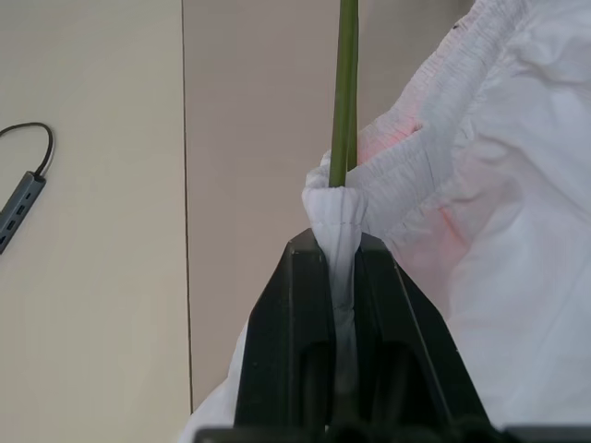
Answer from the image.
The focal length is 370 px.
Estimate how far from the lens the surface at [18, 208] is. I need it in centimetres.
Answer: 40.5cm
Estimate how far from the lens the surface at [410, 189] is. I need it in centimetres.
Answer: 11.9cm
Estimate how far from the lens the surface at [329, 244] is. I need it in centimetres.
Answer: 7.9cm
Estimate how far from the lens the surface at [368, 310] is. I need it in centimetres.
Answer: 6.7cm
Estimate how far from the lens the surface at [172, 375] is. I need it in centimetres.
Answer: 26.9cm
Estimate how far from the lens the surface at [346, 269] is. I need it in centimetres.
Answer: 7.8cm
